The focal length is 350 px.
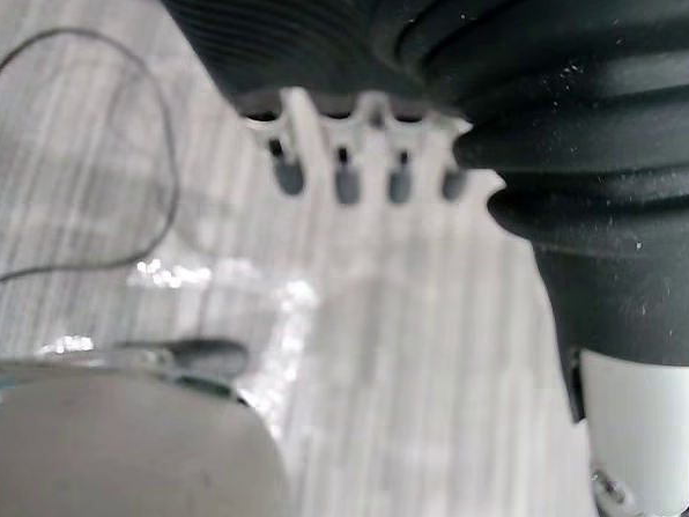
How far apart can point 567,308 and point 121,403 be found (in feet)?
0.684

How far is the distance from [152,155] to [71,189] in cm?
11.8

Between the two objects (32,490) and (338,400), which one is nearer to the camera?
(32,490)

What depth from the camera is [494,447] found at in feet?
2.087

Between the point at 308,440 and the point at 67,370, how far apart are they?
436mm

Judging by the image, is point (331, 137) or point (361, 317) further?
point (361, 317)

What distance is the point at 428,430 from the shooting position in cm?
60.8

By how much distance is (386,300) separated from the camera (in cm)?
62.0

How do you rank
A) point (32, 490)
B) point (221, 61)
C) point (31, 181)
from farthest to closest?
point (31, 181) > point (32, 490) > point (221, 61)

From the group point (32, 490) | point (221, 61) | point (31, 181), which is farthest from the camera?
point (31, 181)

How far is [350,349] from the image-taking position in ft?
1.942

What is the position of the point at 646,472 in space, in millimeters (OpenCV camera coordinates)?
(64, 45, 70)

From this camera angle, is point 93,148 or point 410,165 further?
point 93,148

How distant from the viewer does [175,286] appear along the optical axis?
538 mm

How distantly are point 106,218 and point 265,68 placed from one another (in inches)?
21.91

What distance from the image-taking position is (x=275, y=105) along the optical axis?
10.4 centimetres

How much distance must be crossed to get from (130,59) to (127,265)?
32.4 centimetres

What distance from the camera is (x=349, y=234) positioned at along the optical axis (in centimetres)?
61.8

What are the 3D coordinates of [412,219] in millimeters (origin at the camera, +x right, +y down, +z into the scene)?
(127, -74, 652)

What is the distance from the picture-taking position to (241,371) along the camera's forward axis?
1.782 feet

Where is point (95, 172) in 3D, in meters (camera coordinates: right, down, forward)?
(-0.365, -0.125, 0.537)

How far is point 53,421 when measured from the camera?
0.159m

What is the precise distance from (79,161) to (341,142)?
561 mm
